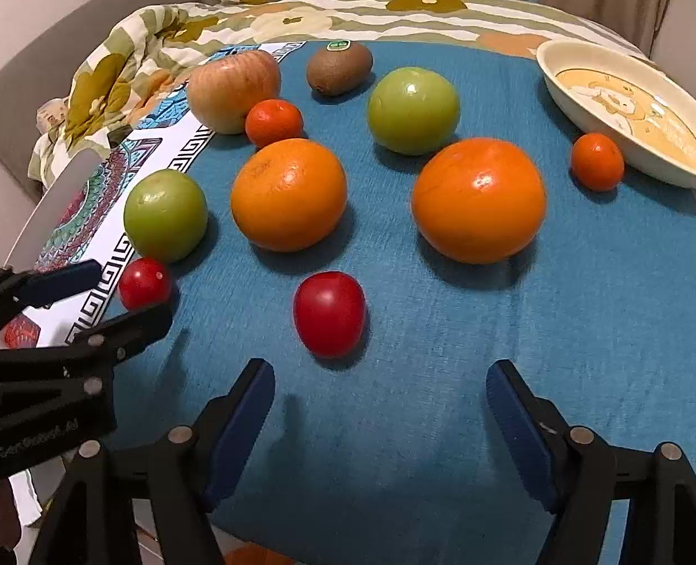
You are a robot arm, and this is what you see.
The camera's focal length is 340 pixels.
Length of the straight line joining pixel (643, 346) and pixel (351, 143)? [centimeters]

21.3

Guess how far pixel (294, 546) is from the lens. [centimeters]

10.8

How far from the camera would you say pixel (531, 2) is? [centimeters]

73.8

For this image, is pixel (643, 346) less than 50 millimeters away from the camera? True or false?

false

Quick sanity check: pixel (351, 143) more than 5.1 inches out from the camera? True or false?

true

